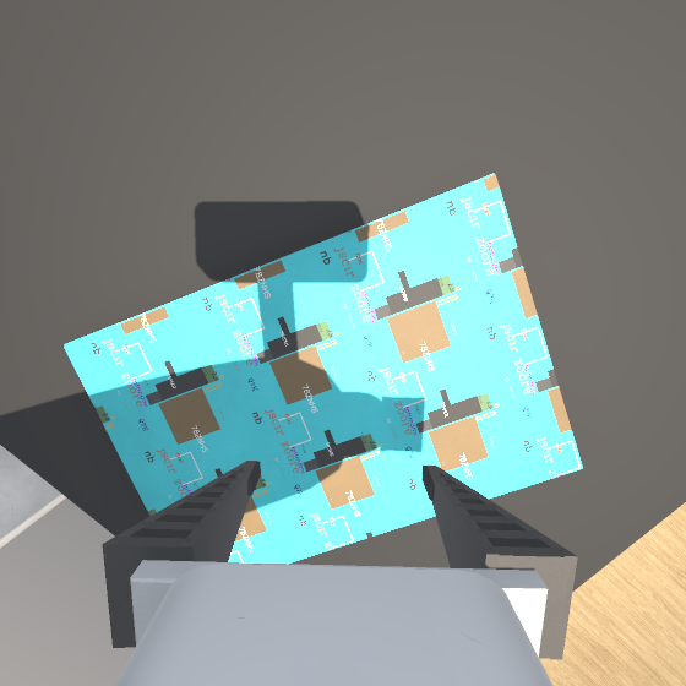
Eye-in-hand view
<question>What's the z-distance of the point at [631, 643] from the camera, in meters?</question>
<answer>roughly 0.981m</answer>
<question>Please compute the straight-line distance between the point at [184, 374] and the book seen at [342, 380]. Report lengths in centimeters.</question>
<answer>roughly 8.4cm</answer>
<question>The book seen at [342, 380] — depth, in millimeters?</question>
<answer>roughly 195mm</answer>
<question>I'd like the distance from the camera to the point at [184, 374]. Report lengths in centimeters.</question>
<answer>roughly 19.7cm</answer>
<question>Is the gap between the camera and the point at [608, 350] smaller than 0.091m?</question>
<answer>no</answer>
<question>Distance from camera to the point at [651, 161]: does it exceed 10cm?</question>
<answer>yes</answer>
